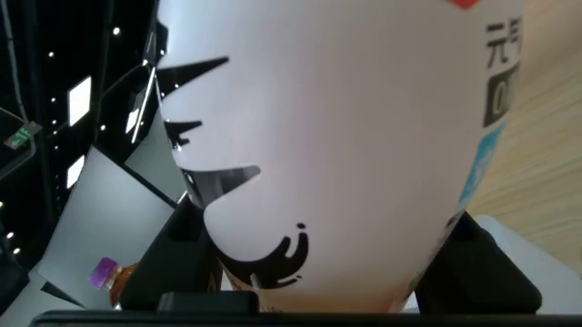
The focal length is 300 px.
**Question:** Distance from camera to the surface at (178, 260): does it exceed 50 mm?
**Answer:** Yes.

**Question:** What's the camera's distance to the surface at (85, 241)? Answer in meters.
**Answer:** 0.751 m.

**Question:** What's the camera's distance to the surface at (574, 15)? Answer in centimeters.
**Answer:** 24.1 cm.

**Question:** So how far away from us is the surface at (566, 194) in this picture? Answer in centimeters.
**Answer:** 18.0 cm.

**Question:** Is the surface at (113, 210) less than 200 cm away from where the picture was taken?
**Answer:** Yes.

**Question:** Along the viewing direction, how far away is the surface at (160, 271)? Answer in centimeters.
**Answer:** 7.2 cm.

